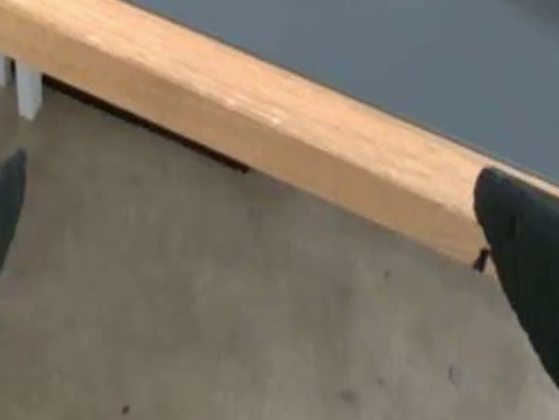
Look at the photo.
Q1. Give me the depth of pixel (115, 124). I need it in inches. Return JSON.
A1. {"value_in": 44.2}

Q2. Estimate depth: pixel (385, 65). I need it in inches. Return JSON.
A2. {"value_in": 10.5}

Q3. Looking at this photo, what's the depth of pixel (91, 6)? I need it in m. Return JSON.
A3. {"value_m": 0.226}

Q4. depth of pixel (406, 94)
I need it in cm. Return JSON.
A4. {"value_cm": 26.2}

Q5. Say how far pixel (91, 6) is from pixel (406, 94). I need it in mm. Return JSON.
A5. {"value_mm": 146}

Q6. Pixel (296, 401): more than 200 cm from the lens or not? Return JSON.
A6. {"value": false}

